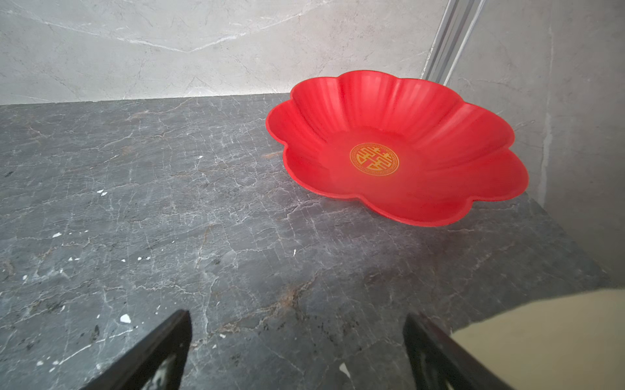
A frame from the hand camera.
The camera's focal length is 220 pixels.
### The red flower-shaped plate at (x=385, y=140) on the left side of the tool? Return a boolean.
False

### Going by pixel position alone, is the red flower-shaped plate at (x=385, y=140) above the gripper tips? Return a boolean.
True.

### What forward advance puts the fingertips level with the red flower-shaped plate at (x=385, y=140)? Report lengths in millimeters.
237 mm.

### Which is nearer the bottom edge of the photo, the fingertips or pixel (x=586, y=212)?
The fingertips.

